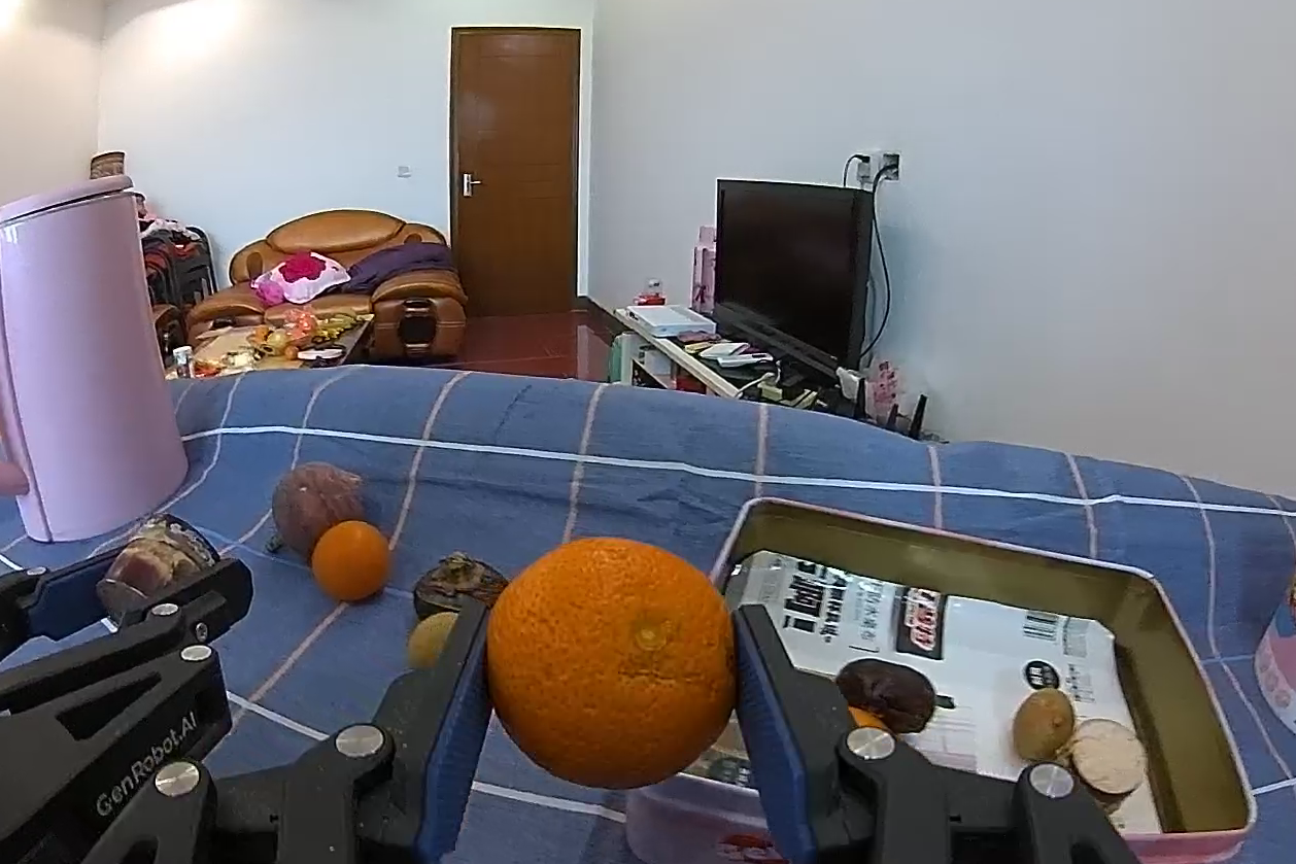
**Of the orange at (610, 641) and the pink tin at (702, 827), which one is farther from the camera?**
the pink tin

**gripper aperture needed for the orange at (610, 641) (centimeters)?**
4.1 centimeters

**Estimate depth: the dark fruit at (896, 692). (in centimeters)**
18.3 centimeters

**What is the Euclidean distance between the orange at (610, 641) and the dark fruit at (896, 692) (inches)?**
5.4 inches

